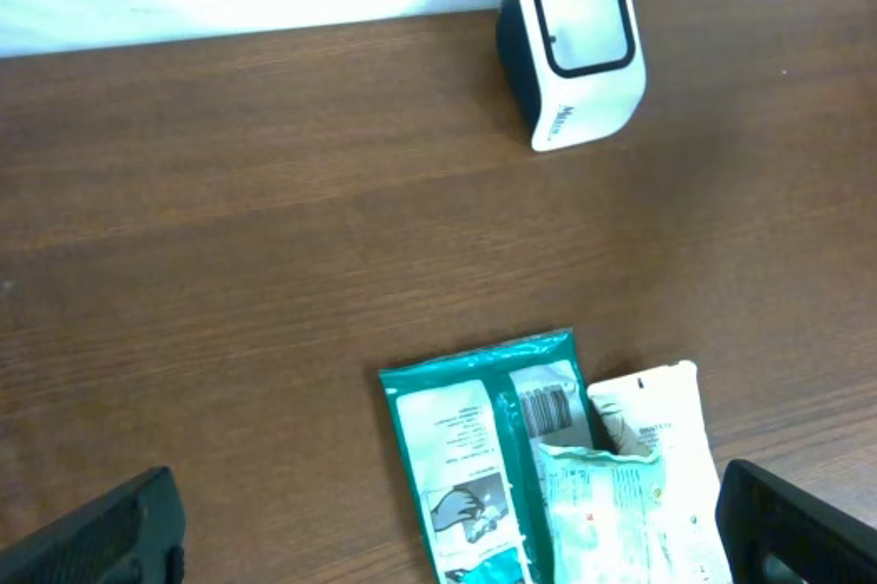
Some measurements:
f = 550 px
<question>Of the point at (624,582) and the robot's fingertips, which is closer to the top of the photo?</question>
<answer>The robot's fingertips are closer to the top edge than the point at (624,582).</answer>
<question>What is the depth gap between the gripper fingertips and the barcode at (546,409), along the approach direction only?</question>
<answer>Approximately 0.234 m.</answer>
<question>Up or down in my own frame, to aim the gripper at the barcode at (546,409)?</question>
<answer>In the end effector's frame, the vertical direction toward the barcode at (546,409) is down.</answer>
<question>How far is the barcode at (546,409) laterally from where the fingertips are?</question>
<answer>Roughly 0.064 m to the right for the barcode at (546,409).</answer>
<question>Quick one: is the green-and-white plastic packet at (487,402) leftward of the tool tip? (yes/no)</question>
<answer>No.</answer>
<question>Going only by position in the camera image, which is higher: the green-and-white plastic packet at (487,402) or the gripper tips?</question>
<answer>In the camera image, the green-and-white plastic packet at (487,402) appears higher than the gripper tips.</answer>
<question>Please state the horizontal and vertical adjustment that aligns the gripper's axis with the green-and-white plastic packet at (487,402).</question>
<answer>In gripper coordinates, pointing the fingers straight at the green-and-white plastic packet at (487,402) calls for a shift of 0.023 m to the right and 0.148 m down.</answer>
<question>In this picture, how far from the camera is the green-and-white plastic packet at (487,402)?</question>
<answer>Looks like 0.364 m.</answer>
